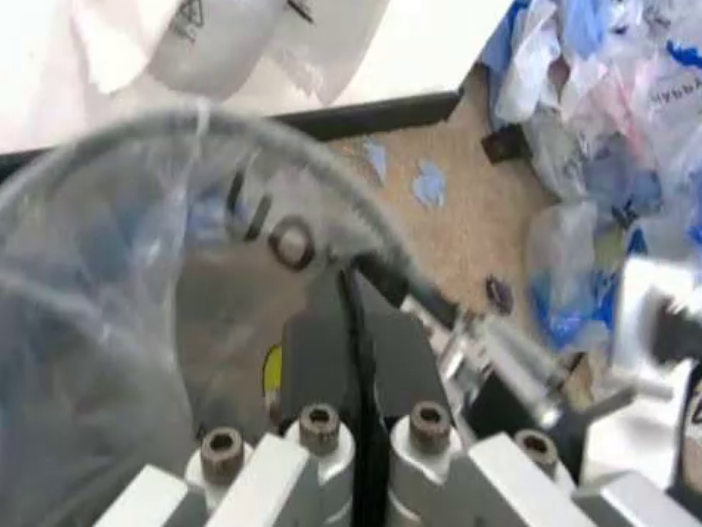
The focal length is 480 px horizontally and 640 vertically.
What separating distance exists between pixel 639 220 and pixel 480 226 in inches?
8.76

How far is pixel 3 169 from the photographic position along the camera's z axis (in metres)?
0.456

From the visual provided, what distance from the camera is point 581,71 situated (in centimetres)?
87.3

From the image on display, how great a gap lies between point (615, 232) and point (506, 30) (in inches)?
12.58

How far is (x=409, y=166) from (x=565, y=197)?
0.279 m

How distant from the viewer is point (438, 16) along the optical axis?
694mm

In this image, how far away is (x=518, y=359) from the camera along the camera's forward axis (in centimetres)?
25.9

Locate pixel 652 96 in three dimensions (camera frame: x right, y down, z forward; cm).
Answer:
(48.8, -20.2, 84.1)

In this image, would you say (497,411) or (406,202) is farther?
(406,202)

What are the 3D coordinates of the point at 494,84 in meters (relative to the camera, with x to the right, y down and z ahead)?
(0.265, -0.248, 0.936)

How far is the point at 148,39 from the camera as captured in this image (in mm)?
392

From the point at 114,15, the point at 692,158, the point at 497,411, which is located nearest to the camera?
the point at 497,411

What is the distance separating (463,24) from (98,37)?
1.730 ft

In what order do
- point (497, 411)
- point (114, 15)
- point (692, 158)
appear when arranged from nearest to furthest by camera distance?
point (497, 411)
point (114, 15)
point (692, 158)

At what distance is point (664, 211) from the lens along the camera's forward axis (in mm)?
747

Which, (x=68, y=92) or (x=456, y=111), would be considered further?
(x=456, y=111)

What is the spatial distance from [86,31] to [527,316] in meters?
0.688

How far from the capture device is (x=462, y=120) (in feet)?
3.025

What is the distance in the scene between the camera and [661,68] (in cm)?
85.1

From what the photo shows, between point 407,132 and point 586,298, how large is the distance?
345 mm

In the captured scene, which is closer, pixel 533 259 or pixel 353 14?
pixel 353 14

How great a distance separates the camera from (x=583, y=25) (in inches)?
33.58

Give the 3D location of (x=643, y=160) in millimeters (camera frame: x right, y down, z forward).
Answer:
(463, -122, 817)
